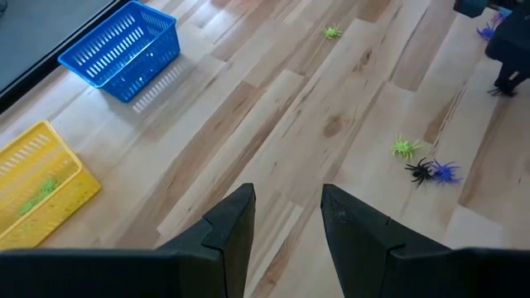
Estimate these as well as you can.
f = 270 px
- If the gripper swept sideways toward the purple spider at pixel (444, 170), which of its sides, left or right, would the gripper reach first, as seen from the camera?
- Left
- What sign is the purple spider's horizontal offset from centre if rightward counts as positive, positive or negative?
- Positive
